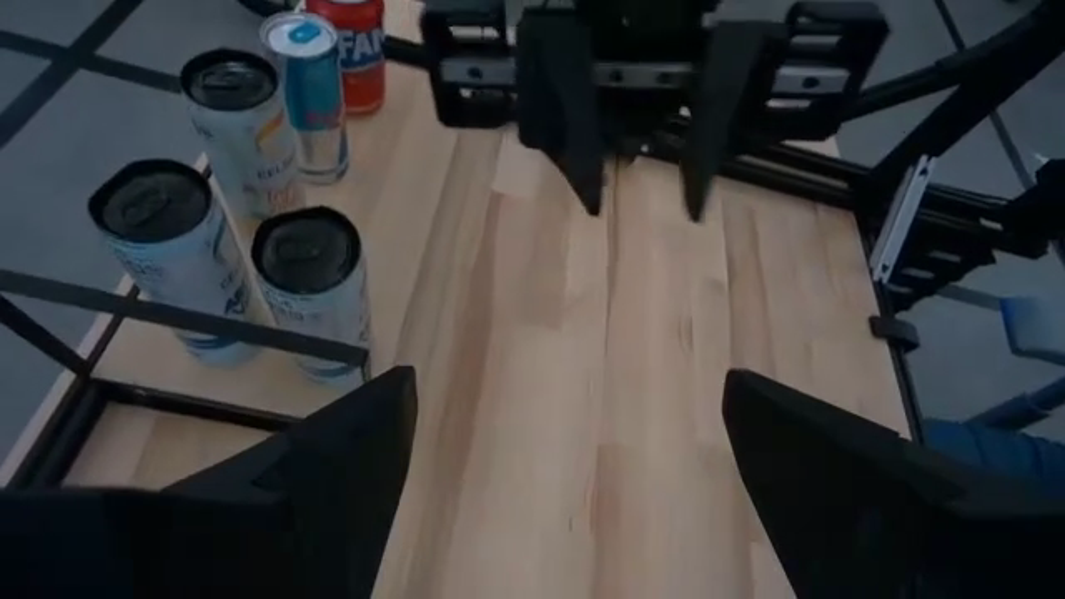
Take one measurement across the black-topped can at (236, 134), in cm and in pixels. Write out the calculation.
Physical span ≈ 5.2 cm
Edges: (205, 144), (288, 119)
Span in pixels = √((288 − 205)² + (144 − 119)²) = 87 px
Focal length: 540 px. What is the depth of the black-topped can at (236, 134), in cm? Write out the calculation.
Distance = focal length × physical span / span in pixels = 540 × 5.2 / 87 = 32.3 cm
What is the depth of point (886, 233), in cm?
65.5
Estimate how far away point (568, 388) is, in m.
0.489
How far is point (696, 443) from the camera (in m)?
0.491
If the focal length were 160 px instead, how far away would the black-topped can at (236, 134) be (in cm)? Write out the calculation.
Distance = focal length × physical span / span in pixels = 160 × 5.2 / 87 = 9.6 cm
